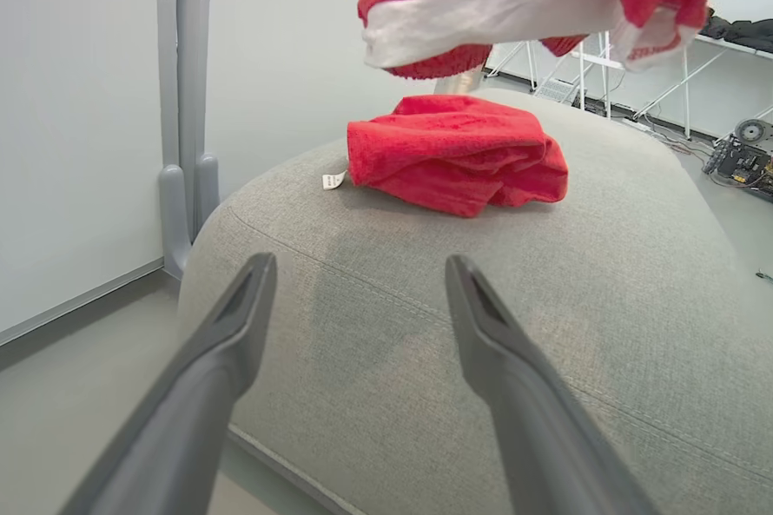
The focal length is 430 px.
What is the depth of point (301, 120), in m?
0.861
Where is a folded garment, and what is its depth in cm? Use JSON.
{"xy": [456, 154], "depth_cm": 34.3}
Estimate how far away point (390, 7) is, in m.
0.187
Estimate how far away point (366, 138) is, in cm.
35.0
